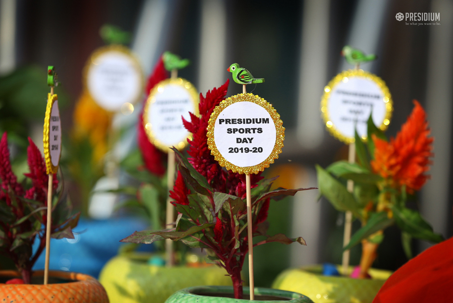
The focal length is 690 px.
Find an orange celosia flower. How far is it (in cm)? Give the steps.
Location: (405, 153)
Endpoints: (393, 186), (421, 107)
Size in pixels = √((421 − 393)² + (186 − 107)²) = 84 px
True size ≈ 8.7 cm
Depth = focal length × true size / size in pixels = 690 × 8.7 / 84 = 71.5 cm
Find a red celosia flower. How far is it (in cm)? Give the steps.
Location: (142, 137)
Endpoints: (150, 171), (161, 57)
Size in pixels = √((161 − 150)² + (171 − 57)²) = 115 px
True size ≈ 14.2 cm
Depth = focal length × true size / size in pixels = 690 × 14.2 / 115 = 85.2 cm
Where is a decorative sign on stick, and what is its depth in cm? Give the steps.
Location: (245, 141)
Endpoints: (236, 63), (252, 299)
Size in pixels = √((252 − 236)² + (299 − 63)²) = 237 px
True size ≈ 20.1 cm
Depth = focal length × true size / size in pixels = 690 × 20.1 / 237 = 58.5 cm
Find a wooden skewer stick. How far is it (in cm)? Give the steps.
Location: (48, 223)
Endpoints: (46, 283), (52, 86)
Size in pixels = √((52 − 46)² + (283 − 86)²) = 197 px
True size ≈ 17.8 cm
Depth = focal length × true size / size in pixels = 690 × 17.8 / 197 = 62.3 cm
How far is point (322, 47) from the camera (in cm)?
118.5
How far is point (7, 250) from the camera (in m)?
0.633
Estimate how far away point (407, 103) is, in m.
0.997
